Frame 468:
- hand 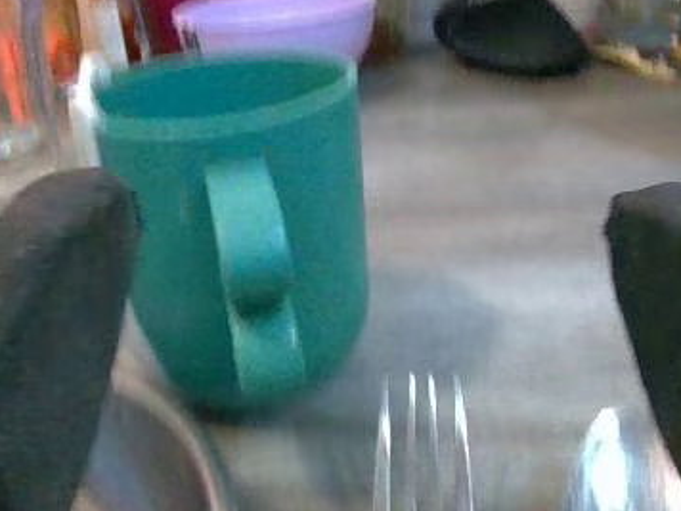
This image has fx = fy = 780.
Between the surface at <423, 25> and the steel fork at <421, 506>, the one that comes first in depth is the steel fork at <421, 506>.
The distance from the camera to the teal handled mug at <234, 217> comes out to 6.5 in.
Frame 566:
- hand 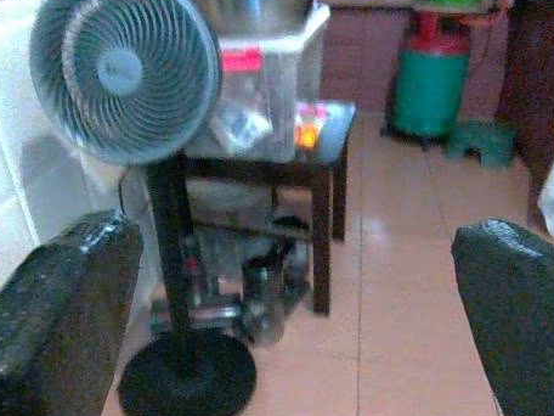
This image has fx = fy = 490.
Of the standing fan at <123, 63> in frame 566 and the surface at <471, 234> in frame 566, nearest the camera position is the surface at <471, 234> in frame 566.
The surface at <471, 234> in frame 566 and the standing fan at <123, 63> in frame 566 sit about 24.8 in from each other.
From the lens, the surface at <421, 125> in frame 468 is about 17.7 in away.
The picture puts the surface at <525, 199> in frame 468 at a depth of 13.6 in.
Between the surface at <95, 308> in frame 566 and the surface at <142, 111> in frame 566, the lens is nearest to the surface at <95, 308> in frame 566.
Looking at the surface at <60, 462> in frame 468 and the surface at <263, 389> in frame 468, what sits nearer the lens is the surface at <60, 462> in frame 468.
